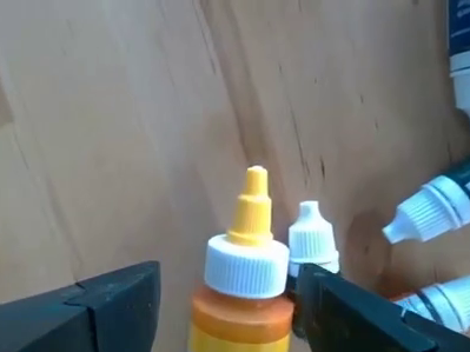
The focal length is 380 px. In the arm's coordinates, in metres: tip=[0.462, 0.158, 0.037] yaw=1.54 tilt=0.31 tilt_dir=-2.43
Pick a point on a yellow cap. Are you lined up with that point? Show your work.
Yellow cap: at (250, 233)
Where the gripper would land: (237, 274)
Gap right in the image: about 0.004 m
Gap up in the image: about 0.011 m
Image right, in the arm's axes = (cos(yaw), sin(yaw)) = (cos(1.54), sin(1.54)) = (0.031, 1.000)
Image up, in the arm's axes = (-sin(yaw), cos(yaw)) = (-1.000, 0.031)
Move = gap right * image right + gap up * image up = 0.004 * (0.031, 1.000) + 0.011 * (-1.000, 0.031) = (-0.011, 0.004) m
New position = tip + move = (0.462, 0.158) + (-0.011, 0.004) = (0.451, 0.162) m
Length of the move = sqrt((-0.011)^2 + 0.004^2) = 0.012 m
Lined up (within 0.02 m)? 0.012 < 0.02, so yes
